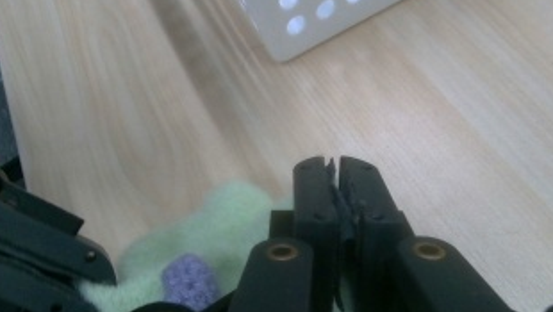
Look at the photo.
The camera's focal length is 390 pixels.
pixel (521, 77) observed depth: 15.9 cm.
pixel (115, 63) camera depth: 22.1 cm.
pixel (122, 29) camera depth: 23.1 cm.
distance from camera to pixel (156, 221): 17.4 cm.
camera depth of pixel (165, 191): 17.9 cm.
